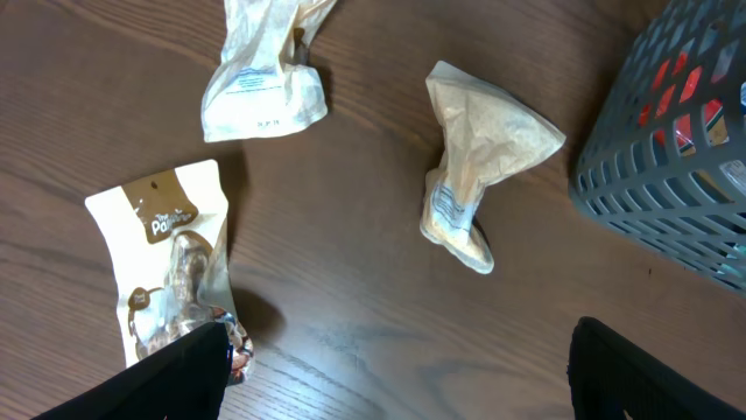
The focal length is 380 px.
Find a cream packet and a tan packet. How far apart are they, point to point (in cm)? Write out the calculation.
Cream packet: pixel (262, 99), depth ≈ 36.2 cm
Tan packet: pixel (504, 139), depth ≈ 37.2 cm
Difference in the image plane ≈ 23.7 cm
Depth difference = 37.2 - 36.2 = 1.0 cm
Total distance = √(difference in the image plane² + depth difference²) = √(23.7² + 1.0²) = 23.7 cm
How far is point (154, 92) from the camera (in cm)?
41.3
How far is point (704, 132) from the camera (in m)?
0.185
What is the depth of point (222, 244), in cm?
36.9
